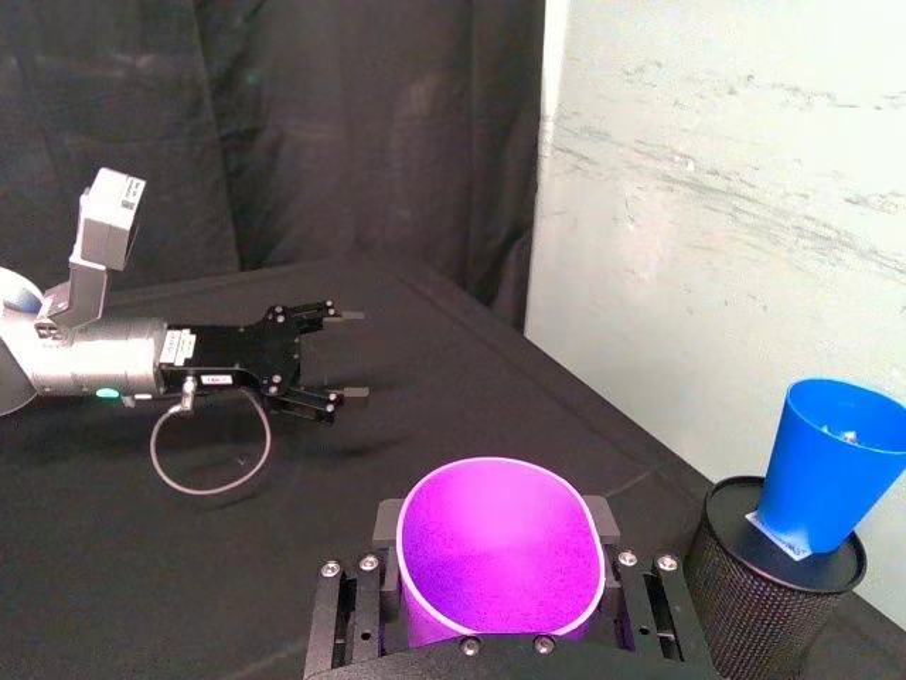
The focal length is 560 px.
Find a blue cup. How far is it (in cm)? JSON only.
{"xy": [838, 456], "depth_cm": 27.0}
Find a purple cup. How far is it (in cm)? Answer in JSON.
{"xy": [473, 546], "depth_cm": 16.9}
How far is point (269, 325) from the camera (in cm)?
43.6
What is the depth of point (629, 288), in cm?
89.7
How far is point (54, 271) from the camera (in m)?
0.727
